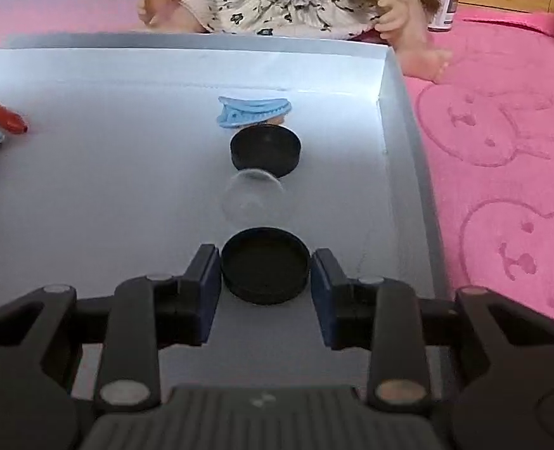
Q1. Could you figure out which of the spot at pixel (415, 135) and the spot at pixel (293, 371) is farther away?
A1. The spot at pixel (415, 135).

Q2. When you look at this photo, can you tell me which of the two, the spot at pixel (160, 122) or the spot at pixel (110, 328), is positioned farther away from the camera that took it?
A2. The spot at pixel (160, 122).

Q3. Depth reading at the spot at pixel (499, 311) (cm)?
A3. Approximately 8.3 centimeters.

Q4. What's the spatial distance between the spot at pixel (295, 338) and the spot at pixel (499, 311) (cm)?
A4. Approximately 9.0 centimeters.

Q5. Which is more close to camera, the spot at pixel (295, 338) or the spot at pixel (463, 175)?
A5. The spot at pixel (295, 338).

